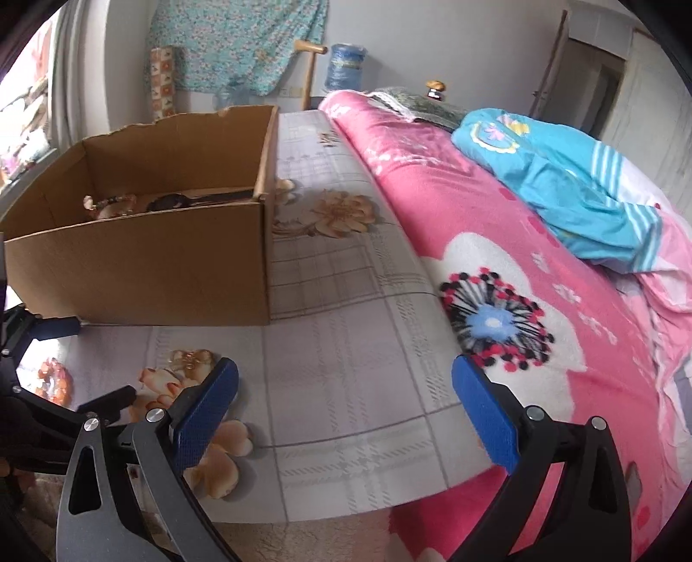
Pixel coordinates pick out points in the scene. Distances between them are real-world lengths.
how far between the point at (x=539, y=386) and the point at (x=121, y=278) -> Around 12.6 inches, point to point.
Checking: how far is the point at (x=121, y=278) from my camera right now? -> About 5.1 inches from the camera.
Camera distance of the point at (x=469, y=381)? -> Close to 3.6 inches.
Depth check: which is nearer the camera, the point at (x=562, y=267) or the point at (x=302, y=118)? -> I'd say the point at (x=562, y=267).
I'd like the distance from the camera to the point at (x=416, y=295). -> Roughly 8.6 inches from the viewpoint.
What's the straight distance from the point at (x=359, y=82) over to the point at (x=562, y=267)? -> The distance is about 74.8 inches.
Kindly provide the distance between the point at (x=302, y=118) and the point at (x=416, y=295). -> Estimated: 22.3 inches.
